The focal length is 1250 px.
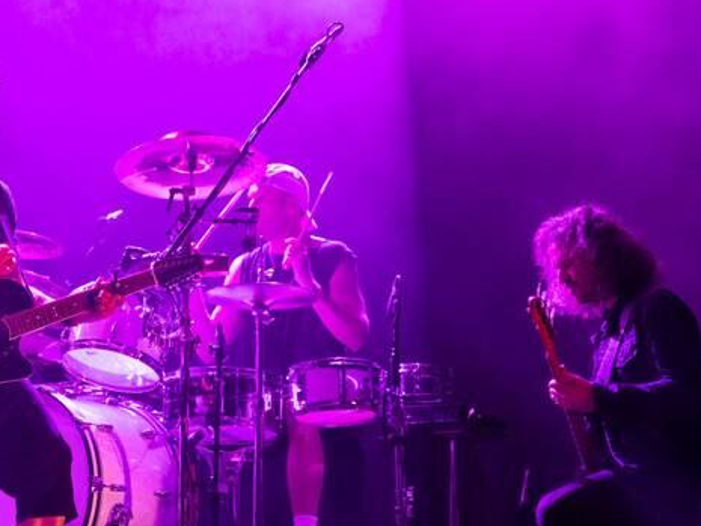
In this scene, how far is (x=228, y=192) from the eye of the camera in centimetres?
623

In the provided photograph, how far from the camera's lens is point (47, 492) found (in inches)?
160

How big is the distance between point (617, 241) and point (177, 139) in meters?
2.13

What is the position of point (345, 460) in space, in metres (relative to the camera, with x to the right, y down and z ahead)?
(-0.02, 1.05, 6.65)

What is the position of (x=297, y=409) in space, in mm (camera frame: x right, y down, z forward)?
(-254, 705, 6021)

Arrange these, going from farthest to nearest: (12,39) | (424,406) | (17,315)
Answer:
(12,39)
(424,406)
(17,315)

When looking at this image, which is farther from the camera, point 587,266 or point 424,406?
point 424,406

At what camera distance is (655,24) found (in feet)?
24.4

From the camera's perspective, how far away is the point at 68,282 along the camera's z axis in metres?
7.49

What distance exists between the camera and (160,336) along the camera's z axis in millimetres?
6267

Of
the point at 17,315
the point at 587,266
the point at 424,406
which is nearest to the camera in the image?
the point at 17,315

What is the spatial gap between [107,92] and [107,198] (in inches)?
25.2

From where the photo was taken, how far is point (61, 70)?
7482 millimetres

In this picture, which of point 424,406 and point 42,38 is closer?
point 424,406

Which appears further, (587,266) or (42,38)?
(42,38)

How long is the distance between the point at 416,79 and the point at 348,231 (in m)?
1.02

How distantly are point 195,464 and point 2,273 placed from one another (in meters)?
2.19

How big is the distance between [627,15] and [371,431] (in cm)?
285

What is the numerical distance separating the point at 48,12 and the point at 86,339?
100.0 inches

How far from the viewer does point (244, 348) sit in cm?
722

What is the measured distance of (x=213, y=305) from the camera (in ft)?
23.9

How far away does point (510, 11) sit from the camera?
25.2 feet

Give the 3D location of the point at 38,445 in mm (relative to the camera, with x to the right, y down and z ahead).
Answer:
(-1032, 604, 4074)
